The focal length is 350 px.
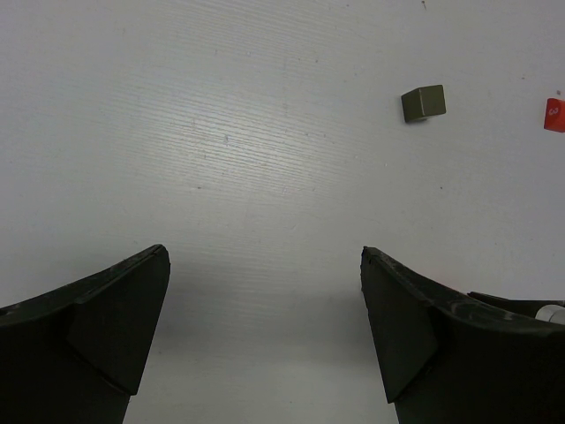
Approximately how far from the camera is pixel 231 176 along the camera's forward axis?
1.071 feet

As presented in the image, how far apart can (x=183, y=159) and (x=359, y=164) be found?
0.577ft

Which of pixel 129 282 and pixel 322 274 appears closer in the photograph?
pixel 129 282

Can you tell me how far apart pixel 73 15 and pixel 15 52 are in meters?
0.056

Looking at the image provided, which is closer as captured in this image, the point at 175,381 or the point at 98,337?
the point at 98,337

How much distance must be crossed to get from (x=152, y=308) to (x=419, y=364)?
9.4 cm

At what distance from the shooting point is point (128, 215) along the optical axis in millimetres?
306

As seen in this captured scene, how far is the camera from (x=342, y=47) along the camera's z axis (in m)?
0.347

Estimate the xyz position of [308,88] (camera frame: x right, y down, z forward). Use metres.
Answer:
(0.032, -0.125, 0.340)

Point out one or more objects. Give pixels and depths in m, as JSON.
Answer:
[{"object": "dark olive cube", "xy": [423, 103], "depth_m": 0.338}]

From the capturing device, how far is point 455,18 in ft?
1.234

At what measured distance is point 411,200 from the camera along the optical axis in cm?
37.4

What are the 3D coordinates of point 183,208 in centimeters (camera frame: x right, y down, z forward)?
(-8.5, -0.7, 31.7)

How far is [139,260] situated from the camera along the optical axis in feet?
0.397

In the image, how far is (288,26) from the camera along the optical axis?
0.333m

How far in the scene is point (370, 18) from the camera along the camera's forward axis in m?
0.353

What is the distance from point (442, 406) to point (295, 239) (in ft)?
0.875

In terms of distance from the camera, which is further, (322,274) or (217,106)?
(322,274)
